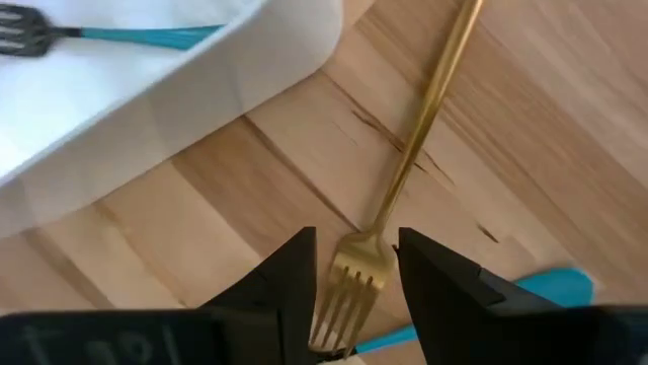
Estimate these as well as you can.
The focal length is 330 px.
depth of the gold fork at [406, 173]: 131 millimeters
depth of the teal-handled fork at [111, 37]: 147 millimeters
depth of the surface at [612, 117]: 115 millimeters
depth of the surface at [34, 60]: 160 millimeters
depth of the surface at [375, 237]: 141 millimeters
